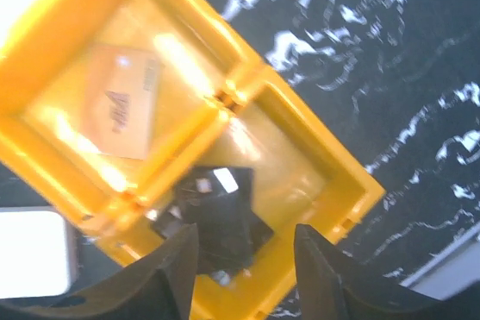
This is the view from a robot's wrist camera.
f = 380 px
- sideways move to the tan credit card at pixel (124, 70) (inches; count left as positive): 4
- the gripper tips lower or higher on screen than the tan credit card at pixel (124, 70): lower
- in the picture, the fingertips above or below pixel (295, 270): above
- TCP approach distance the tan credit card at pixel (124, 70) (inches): 7
